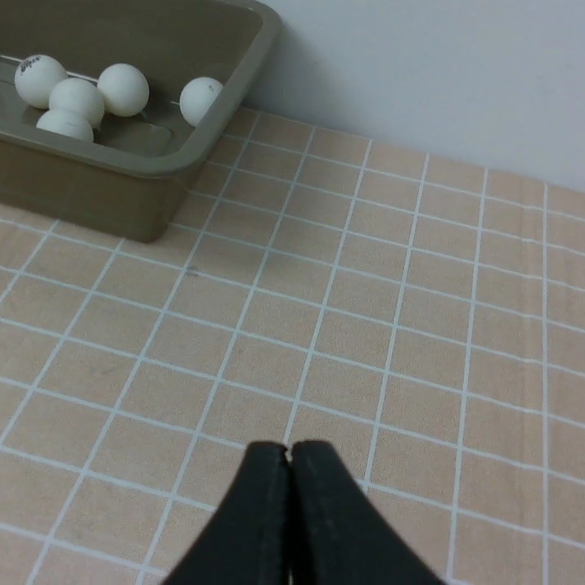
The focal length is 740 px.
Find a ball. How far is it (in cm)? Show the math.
Location: (123, 87)
Edges: (115, 65), (134, 114)
Size in pixels = √((134 − 115)² + (114 − 65)²) = 53 px
Real size ≈ 3.9 cm
Distance from the camera = focal length × real size / size in pixels = 740 × 3.9 / 53 = 54.5 cm
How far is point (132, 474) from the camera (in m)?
0.386
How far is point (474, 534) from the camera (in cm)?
38.4
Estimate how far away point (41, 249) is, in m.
0.487
